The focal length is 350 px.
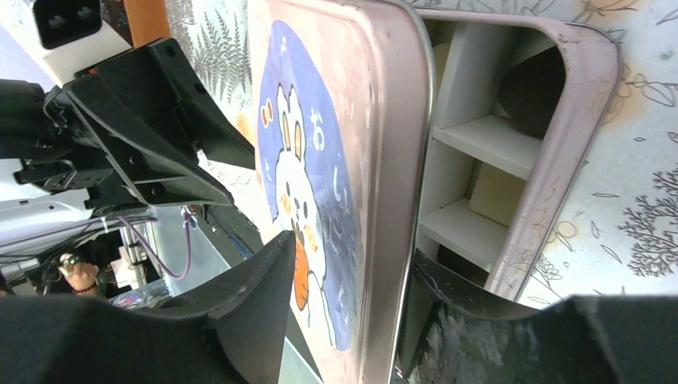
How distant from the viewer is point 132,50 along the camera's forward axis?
0.247 metres

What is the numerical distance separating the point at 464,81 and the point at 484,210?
0.072 m

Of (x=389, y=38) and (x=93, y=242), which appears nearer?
(x=389, y=38)

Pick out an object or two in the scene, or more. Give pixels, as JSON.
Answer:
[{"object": "pink tin", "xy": [572, 152]}]

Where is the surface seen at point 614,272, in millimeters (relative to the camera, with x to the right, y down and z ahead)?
(121, 34, 153)

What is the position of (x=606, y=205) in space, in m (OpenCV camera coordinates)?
(0.115, 0.004, 0.149)

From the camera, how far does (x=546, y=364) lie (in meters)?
0.039

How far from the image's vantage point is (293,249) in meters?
0.144

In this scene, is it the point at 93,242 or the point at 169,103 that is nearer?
the point at 169,103

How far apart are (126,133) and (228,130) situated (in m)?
0.068

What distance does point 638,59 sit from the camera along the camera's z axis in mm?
129

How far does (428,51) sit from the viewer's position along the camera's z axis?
0.078 meters

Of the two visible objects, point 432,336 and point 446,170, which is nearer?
point 432,336

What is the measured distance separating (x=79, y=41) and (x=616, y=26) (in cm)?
30.3

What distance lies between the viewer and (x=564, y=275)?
169mm

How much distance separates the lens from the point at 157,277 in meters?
1.382

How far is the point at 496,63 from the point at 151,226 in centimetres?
101.7

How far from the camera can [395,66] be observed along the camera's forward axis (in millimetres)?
77
